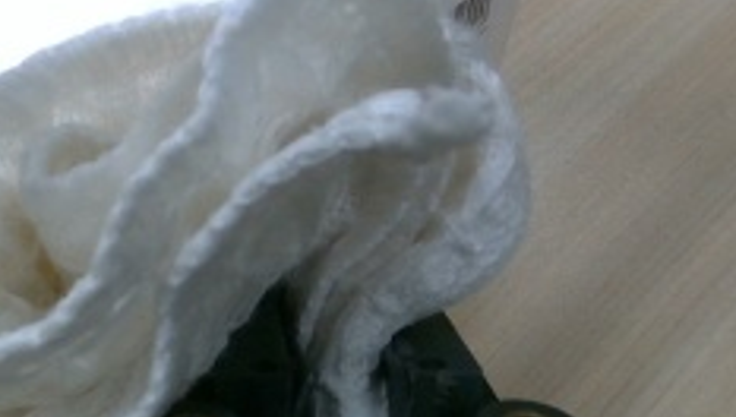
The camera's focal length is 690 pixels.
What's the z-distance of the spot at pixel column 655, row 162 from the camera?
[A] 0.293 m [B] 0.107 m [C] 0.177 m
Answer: C
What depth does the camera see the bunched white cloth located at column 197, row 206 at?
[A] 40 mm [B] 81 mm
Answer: B
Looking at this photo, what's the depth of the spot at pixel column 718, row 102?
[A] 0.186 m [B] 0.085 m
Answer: A
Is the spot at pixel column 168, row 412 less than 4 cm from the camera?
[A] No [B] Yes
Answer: A
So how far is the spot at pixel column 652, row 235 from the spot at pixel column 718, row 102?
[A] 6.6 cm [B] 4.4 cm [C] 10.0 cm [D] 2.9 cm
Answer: B
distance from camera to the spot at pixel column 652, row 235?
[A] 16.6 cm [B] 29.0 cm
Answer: A
